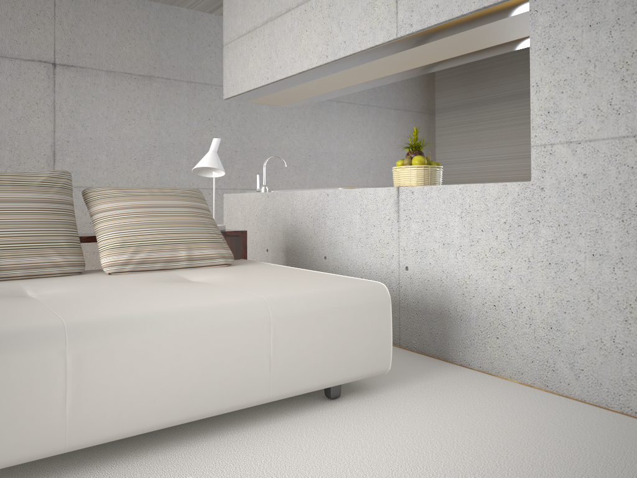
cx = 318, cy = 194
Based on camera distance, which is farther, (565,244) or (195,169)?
(195,169)

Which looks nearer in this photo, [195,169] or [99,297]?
[99,297]

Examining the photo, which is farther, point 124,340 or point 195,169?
point 195,169

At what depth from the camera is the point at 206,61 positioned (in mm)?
6406

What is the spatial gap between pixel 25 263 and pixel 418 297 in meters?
2.20

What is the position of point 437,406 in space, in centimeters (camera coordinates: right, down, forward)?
(53, 94, 245)

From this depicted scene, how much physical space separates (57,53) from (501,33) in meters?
4.28

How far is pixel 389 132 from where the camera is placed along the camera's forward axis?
808cm

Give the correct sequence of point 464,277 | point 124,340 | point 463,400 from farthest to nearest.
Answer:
point 464,277, point 463,400, point 124,340

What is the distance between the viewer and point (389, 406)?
246 cm

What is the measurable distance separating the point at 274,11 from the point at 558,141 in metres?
2.94

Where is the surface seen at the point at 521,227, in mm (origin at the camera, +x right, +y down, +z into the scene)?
(1024, 164, 2773)

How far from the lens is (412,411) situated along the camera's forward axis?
7.84 feet

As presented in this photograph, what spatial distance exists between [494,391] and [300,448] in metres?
1.09

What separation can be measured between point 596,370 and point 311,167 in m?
5.11

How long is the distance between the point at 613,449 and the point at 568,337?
618 millimetres

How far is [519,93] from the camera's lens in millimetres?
7448

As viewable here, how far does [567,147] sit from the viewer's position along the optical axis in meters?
2.58

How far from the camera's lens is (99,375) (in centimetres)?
185

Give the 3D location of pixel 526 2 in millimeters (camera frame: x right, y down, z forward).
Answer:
(1093, -1012, 2888)

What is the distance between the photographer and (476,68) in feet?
26.3

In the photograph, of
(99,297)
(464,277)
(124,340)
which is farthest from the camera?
(464,277)

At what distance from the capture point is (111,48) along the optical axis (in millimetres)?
5778
